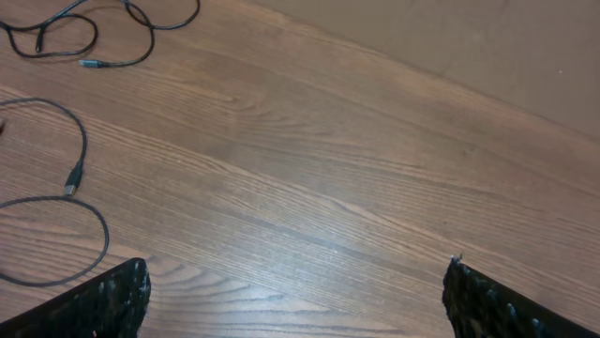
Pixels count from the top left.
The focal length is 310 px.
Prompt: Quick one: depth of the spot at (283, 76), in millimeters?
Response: 581 mm or so.

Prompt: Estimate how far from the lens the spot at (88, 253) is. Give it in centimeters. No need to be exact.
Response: Maybe 38 cm.

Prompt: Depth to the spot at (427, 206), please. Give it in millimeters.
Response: Roughly 536 mm.

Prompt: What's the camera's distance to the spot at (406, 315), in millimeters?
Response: 446 mm.

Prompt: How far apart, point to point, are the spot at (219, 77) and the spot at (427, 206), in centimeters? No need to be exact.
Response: Just about 43 cm.

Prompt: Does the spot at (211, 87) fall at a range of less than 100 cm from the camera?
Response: yes

